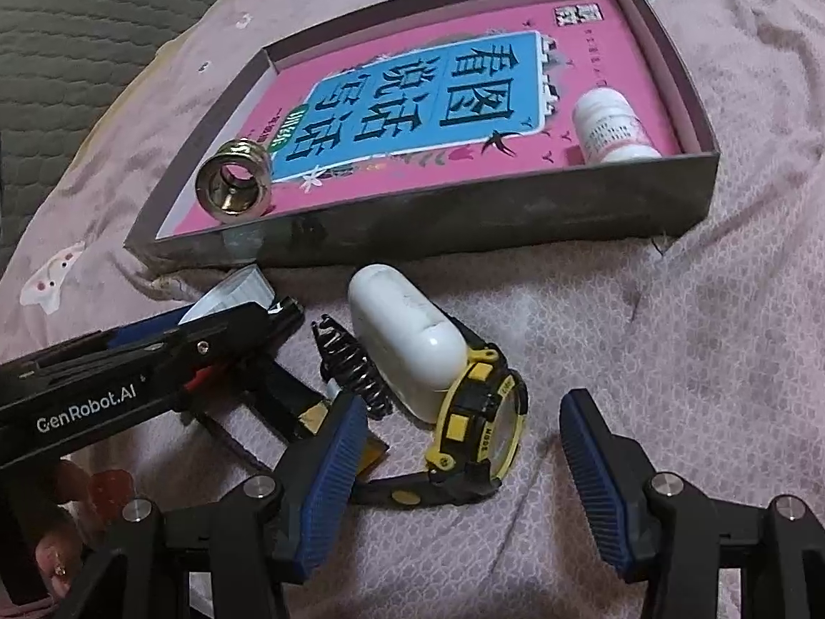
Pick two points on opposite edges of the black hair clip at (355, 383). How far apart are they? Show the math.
Physical size ~ 4.3 cm
Edge pixels: (314, 321), (380, 419)
Apparent size = sqrt((380 - 314)**2 + (419 - 321)**2) = 118 px
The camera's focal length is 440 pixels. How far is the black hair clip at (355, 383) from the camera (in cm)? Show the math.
Depth = focal length * physical size / apparent size = 440 * 4.3 / 118 = 16.0 cm
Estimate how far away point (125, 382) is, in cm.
9.5
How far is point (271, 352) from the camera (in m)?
0.18
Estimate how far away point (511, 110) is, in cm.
20.7
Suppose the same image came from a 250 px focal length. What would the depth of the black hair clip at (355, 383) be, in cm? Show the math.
Depth = focal length * physical size / apparent size = 250 * 4.3 / 118 = 9.1 cm
